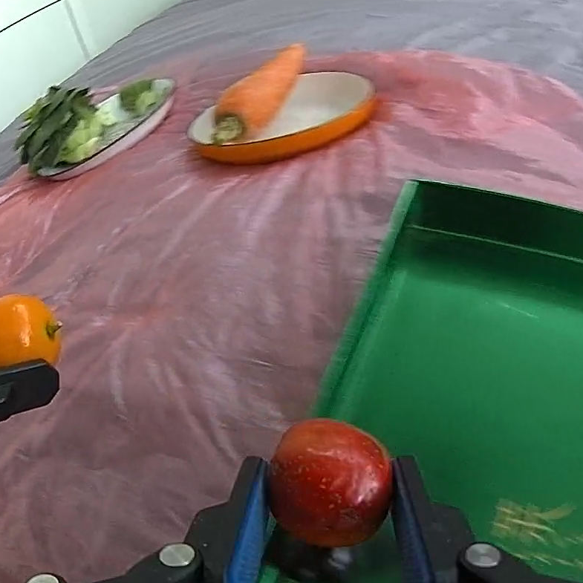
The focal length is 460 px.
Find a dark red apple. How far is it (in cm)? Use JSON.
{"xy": [331, 480], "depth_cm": 10.1}
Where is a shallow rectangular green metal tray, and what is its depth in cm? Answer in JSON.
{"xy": [535, 328], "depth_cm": 19.8}
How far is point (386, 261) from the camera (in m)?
0.20
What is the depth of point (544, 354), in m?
0.19
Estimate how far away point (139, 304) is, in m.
0.25
